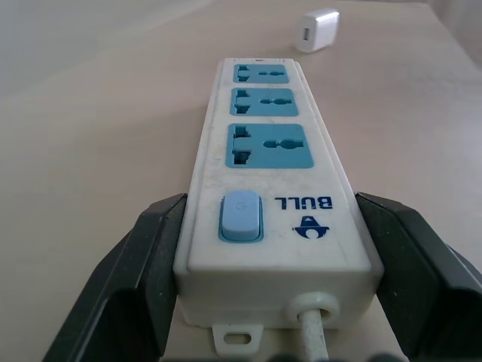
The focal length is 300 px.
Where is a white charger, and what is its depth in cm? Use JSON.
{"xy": [317, 29], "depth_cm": 28.2}
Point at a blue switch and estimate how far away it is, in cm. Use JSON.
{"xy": [242, 213], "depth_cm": 8.6}
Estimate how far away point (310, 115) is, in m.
0.14
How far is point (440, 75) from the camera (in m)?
0.26
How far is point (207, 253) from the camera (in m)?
0.08
